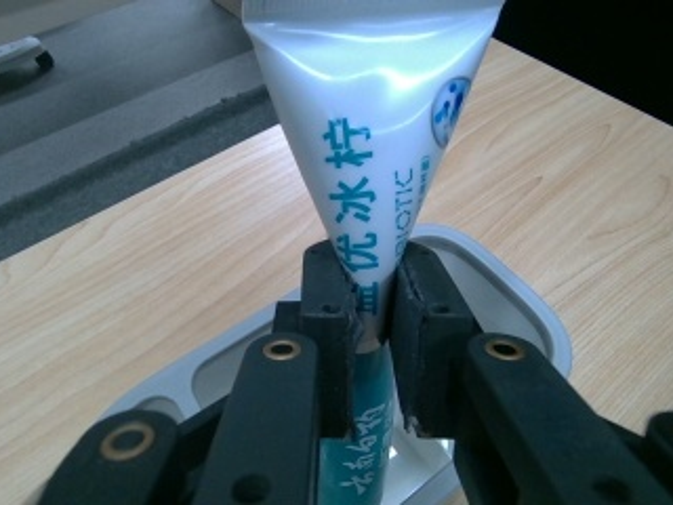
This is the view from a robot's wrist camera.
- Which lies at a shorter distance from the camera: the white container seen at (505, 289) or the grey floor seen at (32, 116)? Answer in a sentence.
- Between the white container seen at (505, 289) and the grey floor seen at (32, 116), the lens is nearest to the white container.
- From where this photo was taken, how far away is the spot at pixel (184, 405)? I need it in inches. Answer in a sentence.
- The spot at pixel (184, 405) has a depth from the camera of 5.3 inches.
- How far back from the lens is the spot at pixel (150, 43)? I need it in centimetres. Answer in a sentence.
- The range from the camera to the spot at pixel (150, 43) is 160.8 centimetres.
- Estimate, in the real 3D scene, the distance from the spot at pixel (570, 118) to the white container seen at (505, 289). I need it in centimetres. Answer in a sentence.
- distance from the spot at pixel (570, 118) to the white container seen at (505, 289) is roughly 30.4 centimetres
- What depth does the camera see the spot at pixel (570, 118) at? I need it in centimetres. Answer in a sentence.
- The range from the camera to the spot at pixel (570, 118) is 40.1 centimetres.
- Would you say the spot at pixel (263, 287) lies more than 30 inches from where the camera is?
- Nope
